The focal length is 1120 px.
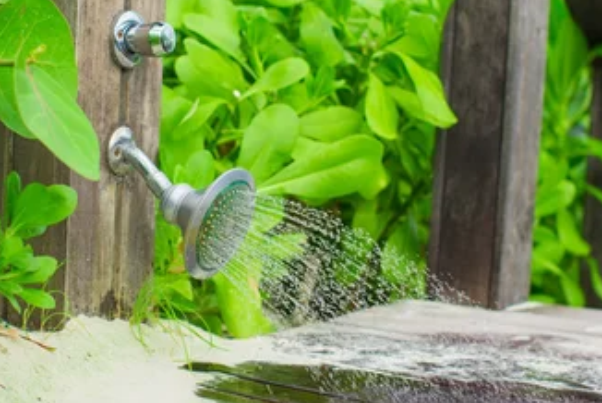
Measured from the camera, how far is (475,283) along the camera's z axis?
2268 mm

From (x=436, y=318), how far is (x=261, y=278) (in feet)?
1.19

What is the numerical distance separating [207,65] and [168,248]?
0.35m

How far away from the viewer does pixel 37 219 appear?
131 centimetres

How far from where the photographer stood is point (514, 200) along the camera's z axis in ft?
7.44

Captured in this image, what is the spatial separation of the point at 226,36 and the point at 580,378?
2.57ft

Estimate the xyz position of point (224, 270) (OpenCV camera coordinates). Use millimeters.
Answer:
(-117, 106, 1710)

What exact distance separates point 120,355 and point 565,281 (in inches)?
68.8

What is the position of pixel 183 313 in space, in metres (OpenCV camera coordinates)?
(-0.18, 0.18, 1.76)

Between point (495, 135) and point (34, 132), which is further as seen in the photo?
point (495, 135)

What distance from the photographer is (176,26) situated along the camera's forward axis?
1921 millimetres

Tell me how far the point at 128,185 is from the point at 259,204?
293mm

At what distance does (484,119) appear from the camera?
2.24 metres

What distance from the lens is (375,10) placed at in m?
2.31

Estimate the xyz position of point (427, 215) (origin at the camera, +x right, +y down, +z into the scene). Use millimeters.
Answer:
(273, 29, 2459)

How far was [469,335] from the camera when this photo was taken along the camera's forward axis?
187cm

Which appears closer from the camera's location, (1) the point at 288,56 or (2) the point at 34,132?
(2) the point at 34,132

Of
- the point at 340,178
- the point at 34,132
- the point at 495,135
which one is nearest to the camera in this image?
the point at 34,132

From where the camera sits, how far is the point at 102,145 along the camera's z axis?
1504mm

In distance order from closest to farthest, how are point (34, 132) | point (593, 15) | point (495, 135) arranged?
point (34, 132), point (495, 135), point (593, 15)

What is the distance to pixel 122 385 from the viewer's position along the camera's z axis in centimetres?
135

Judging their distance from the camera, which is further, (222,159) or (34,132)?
(222,159)

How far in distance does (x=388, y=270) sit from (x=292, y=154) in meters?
0.48
